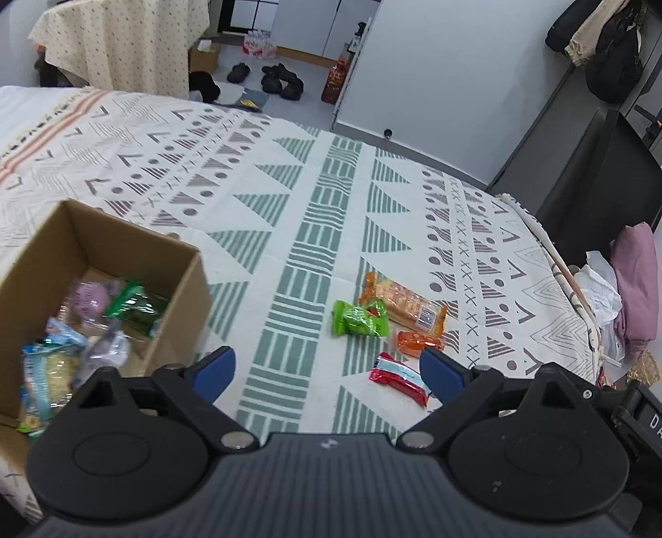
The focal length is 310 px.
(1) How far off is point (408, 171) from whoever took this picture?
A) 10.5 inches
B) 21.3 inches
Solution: B)
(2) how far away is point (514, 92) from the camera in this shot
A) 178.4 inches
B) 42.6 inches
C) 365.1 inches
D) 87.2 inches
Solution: B)
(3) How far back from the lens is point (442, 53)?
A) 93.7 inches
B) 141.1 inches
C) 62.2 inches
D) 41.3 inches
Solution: D)
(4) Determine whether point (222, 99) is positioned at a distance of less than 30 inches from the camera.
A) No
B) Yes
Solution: A)
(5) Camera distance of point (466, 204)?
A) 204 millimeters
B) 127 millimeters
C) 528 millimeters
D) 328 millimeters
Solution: C)
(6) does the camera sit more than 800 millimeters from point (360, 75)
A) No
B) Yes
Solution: B)
